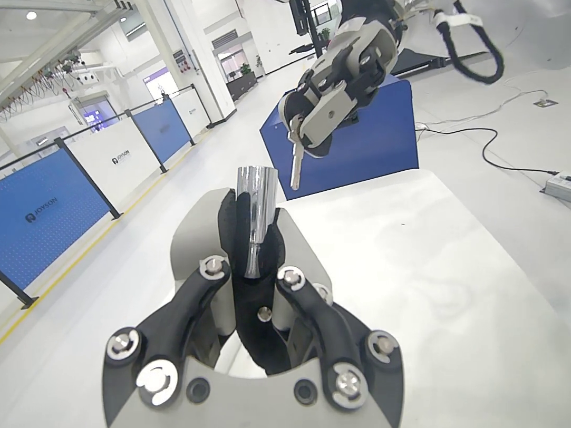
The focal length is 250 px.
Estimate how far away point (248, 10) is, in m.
6.875
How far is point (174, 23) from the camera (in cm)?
492.9
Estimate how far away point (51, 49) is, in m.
4.783
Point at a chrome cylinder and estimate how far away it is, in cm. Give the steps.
Pixel: (255, 210)
Edge pixels: (250, 278), (258, 165)
Span in pixels = sqrt((258 - 250)^2 + (278 - 165)^2) = 113 px
Real span ≈ 4.9 cm
Distance from the camera = focal length * real span / span in pixels = 250 * 4.9 / 113 = 10.8 cm
